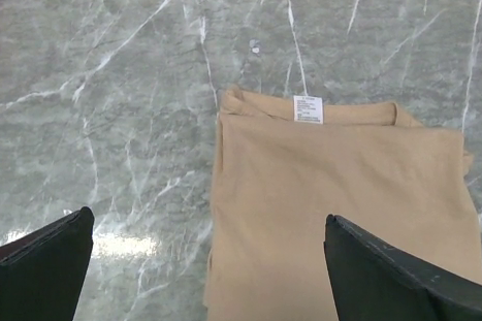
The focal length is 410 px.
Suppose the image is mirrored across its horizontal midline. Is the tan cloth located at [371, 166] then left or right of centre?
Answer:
Right.
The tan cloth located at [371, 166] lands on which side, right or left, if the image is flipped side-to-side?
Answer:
Left.
